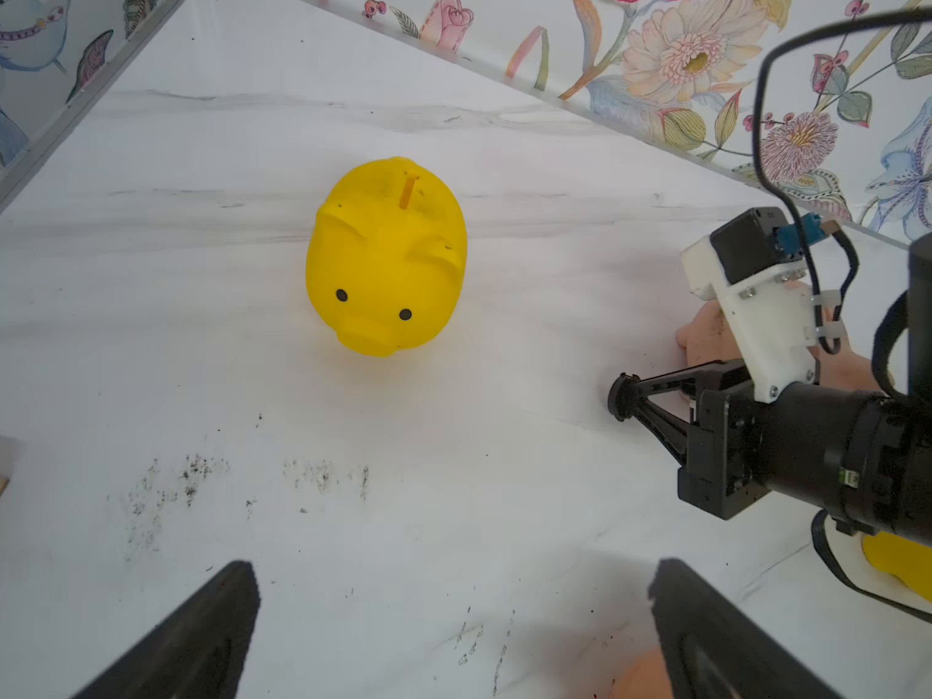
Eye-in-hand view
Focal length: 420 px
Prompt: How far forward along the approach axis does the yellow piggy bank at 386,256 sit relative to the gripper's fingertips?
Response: 154 millimetres

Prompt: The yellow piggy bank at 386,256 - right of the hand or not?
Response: no

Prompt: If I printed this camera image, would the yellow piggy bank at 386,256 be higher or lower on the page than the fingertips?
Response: higher

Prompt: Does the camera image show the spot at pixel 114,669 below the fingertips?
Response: yes

